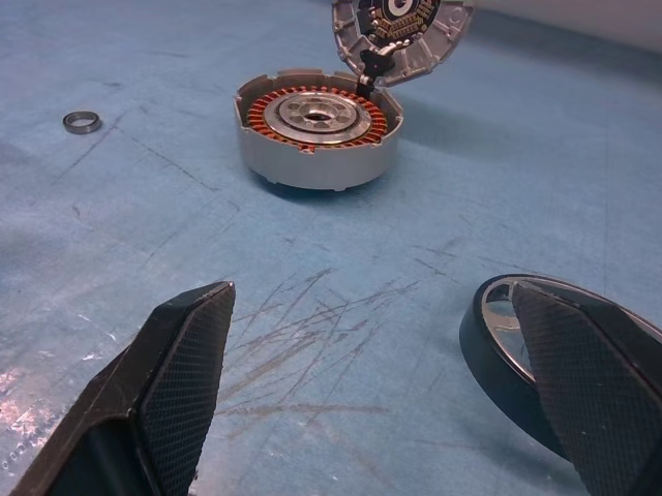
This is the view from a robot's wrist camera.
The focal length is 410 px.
From the viewpoint of this photo, the spot at pixel column 440, row 432 is 5.5 inches away.
Comparing the spot at pixel column 633, row 248 and the spot at pixel column 100, row 275, the smaller distance from the camera belongs to the spot at pixel column 100, row 275.
Measured in 3D, the distance from the spot at pixel column 306, row 107 to the spot at pixel column 530, row 208 is 5.5 inches.
In this image, the depth of the spot at pixel column 530, row 208 is roughly 9.1 inches.
From the lens, the spot at pixel column 184, row 194 is about 8.6 inches away.
The real-world distance between the spot at pixel column 633, row 248 and the spot at pixel column 100, row 275 is approximately 10.3 inches.
The estimated depth of the spot at pixel column 306, row 107 from the camera is 9.4 inches.
